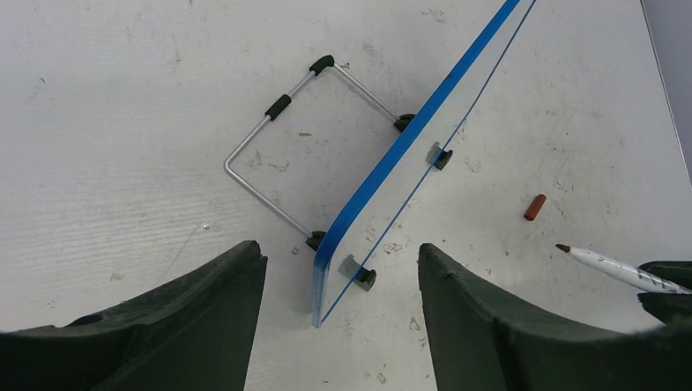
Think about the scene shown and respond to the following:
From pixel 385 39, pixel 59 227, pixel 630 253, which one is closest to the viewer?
pixel 59 227

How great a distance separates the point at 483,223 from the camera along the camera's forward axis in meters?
0.438

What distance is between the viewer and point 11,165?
0.265 metres

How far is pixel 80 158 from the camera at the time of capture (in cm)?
28.3

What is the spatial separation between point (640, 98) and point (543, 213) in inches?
13.86

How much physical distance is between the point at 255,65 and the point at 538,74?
0.400 meters

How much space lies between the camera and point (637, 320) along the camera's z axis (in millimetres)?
528

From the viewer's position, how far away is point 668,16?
73.6 centimetres

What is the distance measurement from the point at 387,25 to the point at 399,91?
3.11 inches

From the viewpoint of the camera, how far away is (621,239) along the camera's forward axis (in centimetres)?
54.7

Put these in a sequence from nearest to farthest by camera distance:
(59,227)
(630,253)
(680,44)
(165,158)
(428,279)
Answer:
(428,279) → (59,227) → (165,158) → (630,253) → (680,44)

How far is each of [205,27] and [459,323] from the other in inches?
13.63

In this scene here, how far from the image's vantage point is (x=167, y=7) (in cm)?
33.2

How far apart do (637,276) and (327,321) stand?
23.3 centimetres

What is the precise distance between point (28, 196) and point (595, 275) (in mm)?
620

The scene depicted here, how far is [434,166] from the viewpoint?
42.2 cm

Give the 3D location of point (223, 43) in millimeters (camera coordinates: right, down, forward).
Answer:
(-110, -137, 347)

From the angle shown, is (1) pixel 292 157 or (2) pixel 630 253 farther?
(2) pixel 630 253

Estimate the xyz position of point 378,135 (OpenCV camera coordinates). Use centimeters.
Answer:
(3.4, -6.3, 40.0)

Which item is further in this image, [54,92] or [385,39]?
[385,39]

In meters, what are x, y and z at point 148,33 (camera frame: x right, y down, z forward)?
(-0.164, -0.134, 0.321)

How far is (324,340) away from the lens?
1.095ft

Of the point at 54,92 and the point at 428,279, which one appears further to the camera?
the point at 54,92
